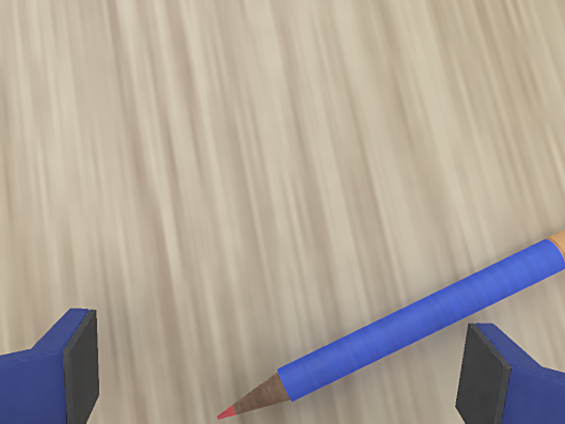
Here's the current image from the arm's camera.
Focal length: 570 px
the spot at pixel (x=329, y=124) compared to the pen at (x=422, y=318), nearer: The pen at (x=422, y=318).
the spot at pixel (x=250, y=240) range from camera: 19.0 cm.
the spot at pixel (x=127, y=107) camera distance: 20.2 cm.
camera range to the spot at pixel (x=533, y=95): 19.7 cm.
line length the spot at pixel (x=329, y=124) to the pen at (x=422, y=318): 7.2 cm.
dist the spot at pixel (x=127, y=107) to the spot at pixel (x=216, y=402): 10.5 cm.
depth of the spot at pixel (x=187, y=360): 18.2 cm.
